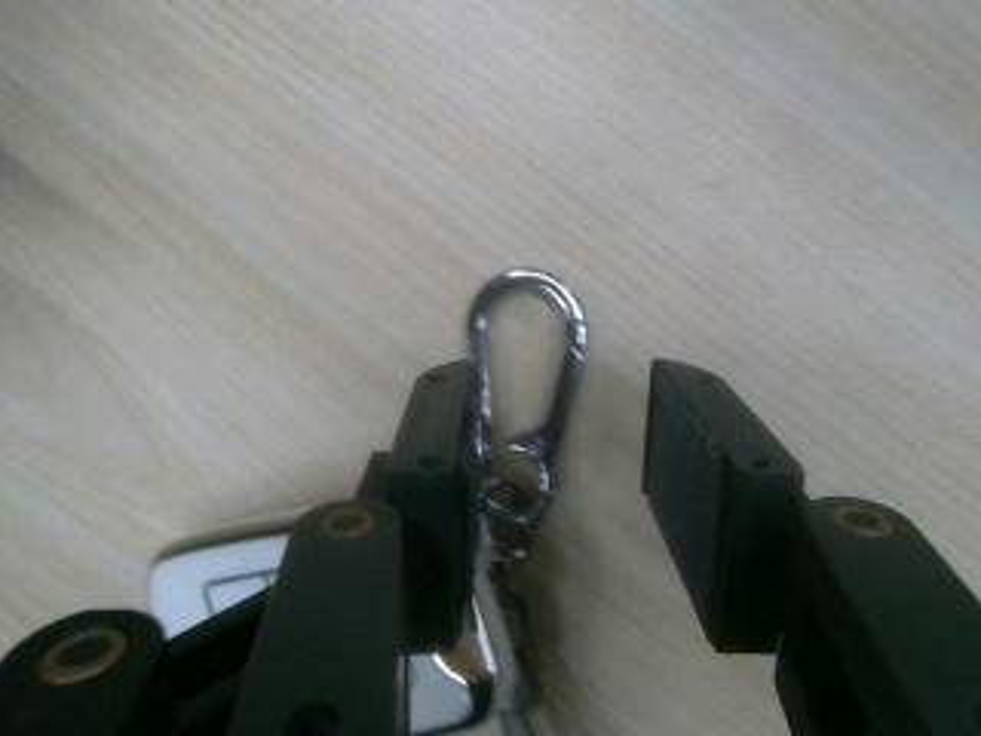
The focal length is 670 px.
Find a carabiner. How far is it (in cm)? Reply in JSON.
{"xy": [519, 498], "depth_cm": 12.6}
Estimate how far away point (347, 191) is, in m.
0.128
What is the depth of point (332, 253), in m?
0.129
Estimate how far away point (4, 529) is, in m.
0.142
